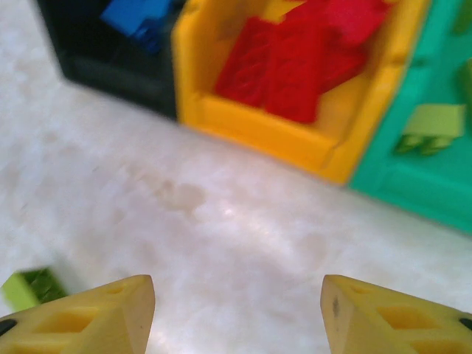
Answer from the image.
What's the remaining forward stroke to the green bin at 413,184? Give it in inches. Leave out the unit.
2.7

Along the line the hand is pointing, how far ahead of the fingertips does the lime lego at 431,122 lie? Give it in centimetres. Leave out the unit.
9.7

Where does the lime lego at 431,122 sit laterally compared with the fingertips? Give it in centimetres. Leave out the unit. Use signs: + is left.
-11.4

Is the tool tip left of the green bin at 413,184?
Yes.

